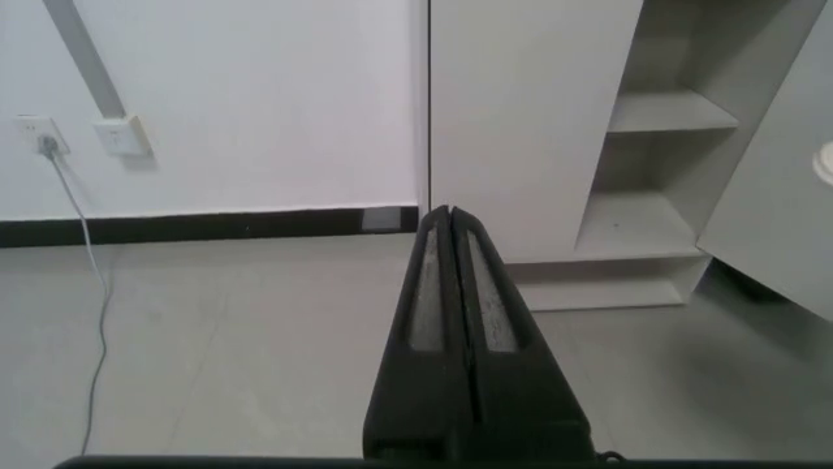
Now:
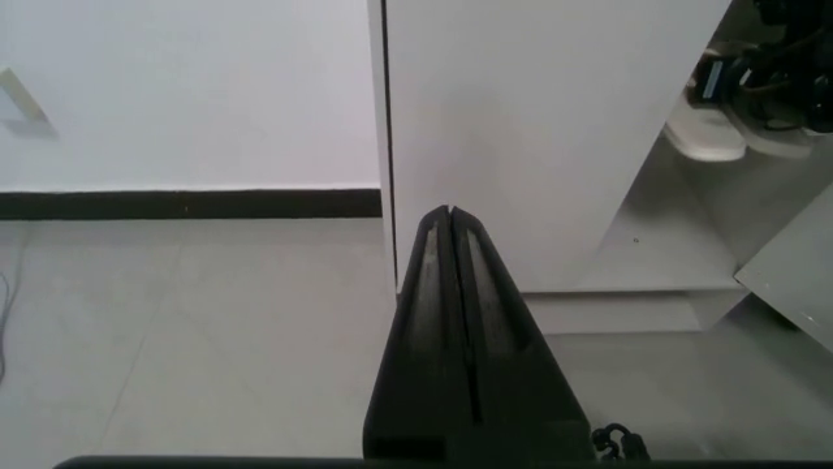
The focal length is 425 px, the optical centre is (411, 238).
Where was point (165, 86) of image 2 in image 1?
[249, 125]
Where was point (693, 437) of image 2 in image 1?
[683, 378]
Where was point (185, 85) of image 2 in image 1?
[264, 123]
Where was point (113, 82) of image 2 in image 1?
[210, 123]
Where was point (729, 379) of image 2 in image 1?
[708, 336]
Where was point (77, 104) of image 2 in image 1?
[179, 142]
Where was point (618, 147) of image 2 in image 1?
[586, 130]
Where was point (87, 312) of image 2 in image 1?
[171, 308]
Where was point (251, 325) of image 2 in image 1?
[309, 312]
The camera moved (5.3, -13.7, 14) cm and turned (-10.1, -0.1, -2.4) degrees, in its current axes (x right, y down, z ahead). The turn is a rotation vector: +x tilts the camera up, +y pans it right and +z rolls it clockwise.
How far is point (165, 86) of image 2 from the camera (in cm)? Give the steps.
Match in image 1: (249, 125)
Lens distortion: small
With the camera's turn undone = (249, 125) rotated by (10.1, 0.1, 2.4) degrees = (246, 33)
Parallax in x = 246 − 165 = 81 px
Pixels from centre = 246 − 411 = -165 px
Depth = (focal length × move right − pixels from centre × move ahead) ÷ parallax = (425 × 5.3 − (-165) × 14) ÷ 81 = (2252.5 − (-2310)) ÷ 81 = 4562.5 ÷ 81 = 56.3 cm
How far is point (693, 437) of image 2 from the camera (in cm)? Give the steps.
Match in image 1: (683, 378)
Lens distortion: small
With the camera's turn undone = (683, 378) rotated by (10.1, 0.1, 2.4) degrees = (668, 309)
Parallax in y = 309 − 437 = -128 px
Pixels from centre = 309 − 238 = 71 px
Depth = (focal length × move down − pixels from centre × move ahead) ÷ parallax = (425 × (-13.7) − 71 × 14) ÷ (-128) = (-5822.5 − 994) ÷ (-128) = -6816.5 ÷ (-128) = 53.3 cm
